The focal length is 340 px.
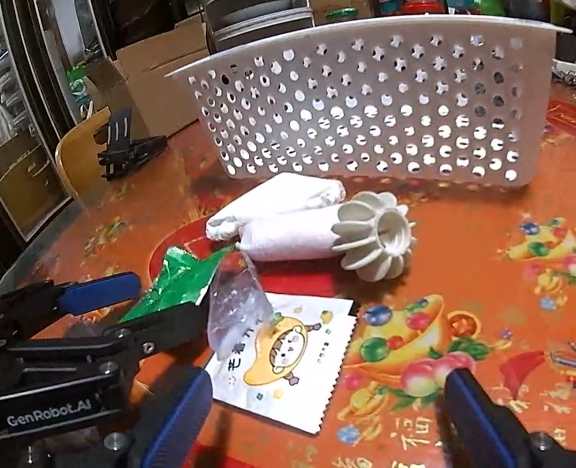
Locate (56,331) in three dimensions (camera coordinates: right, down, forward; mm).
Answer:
(-202, 73, 228)

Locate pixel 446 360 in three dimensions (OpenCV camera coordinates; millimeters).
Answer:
(69, 54, 126)

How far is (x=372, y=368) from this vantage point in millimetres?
136

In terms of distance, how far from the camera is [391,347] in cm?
14.1

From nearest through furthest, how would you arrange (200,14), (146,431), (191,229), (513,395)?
(146,431), (513,395), (191,229), (200,14)

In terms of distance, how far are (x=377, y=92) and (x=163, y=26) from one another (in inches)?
51.03

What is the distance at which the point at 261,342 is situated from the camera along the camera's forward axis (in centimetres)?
15.1

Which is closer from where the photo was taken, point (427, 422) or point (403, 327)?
point (427, 422)

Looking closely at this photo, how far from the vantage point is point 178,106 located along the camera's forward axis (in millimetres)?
595

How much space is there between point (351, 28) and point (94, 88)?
6.164ft

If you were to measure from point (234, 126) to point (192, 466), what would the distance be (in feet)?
0.788

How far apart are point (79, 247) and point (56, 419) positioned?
0.300 m

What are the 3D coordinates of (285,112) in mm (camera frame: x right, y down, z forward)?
(-3, -88, 230)

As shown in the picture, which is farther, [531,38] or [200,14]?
[200,14]

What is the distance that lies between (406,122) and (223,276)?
146 millimetres

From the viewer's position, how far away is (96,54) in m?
1.336

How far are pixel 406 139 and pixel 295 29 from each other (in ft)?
1.974

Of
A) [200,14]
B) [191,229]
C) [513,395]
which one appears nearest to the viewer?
[513,395]

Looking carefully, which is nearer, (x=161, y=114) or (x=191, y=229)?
(x=191, y=229)

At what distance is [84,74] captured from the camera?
1.569 metres

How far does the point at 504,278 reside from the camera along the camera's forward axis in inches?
5.90

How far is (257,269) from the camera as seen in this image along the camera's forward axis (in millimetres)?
210

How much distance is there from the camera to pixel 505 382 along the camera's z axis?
4.24 inches
